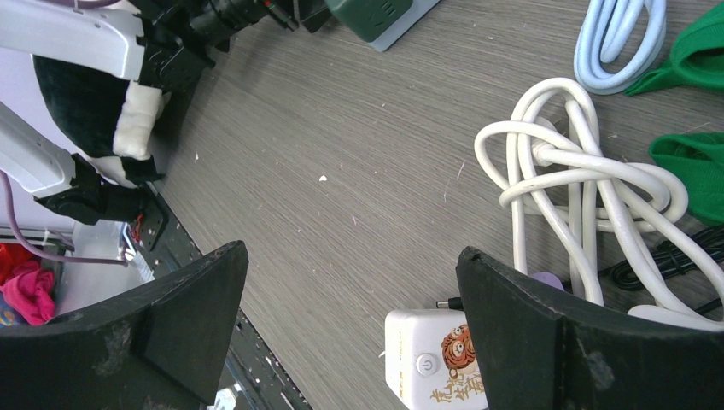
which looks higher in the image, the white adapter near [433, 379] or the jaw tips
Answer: the jaw tips
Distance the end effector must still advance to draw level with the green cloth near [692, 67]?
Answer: 8.9 cm
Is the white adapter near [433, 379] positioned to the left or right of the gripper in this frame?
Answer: right
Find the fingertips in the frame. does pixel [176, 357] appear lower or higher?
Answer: lower
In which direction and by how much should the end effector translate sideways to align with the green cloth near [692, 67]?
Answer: 17.1 cm right
